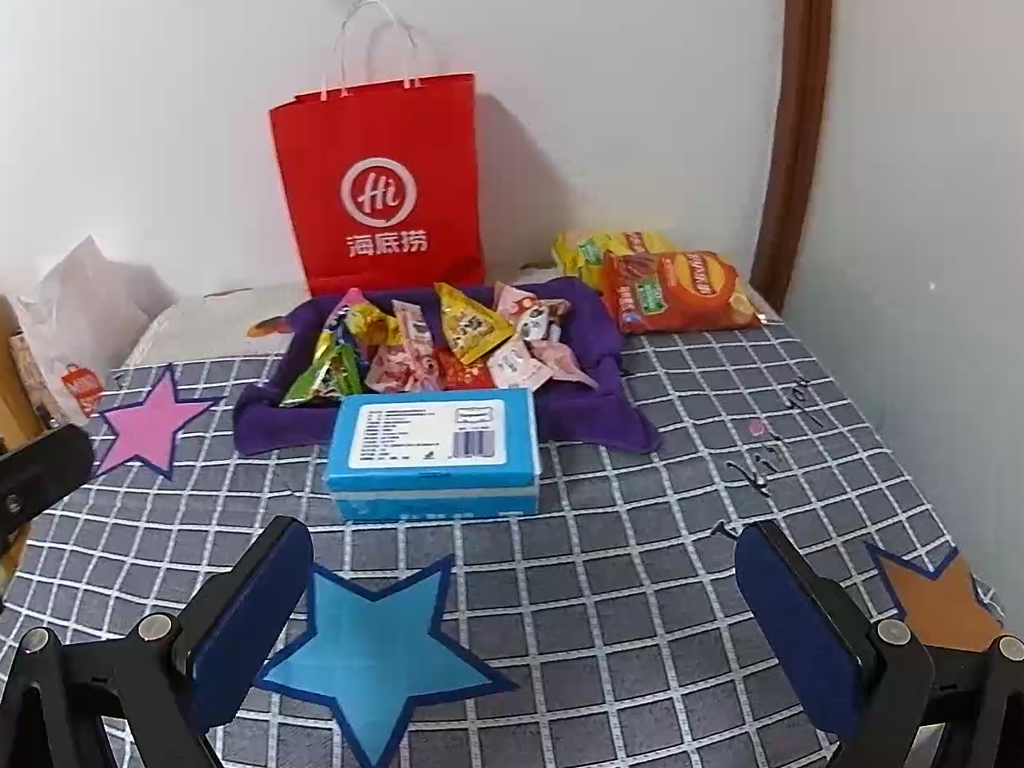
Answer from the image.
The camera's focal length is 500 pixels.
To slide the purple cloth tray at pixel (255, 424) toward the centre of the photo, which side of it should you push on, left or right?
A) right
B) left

B

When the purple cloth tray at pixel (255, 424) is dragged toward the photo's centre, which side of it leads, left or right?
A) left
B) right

B

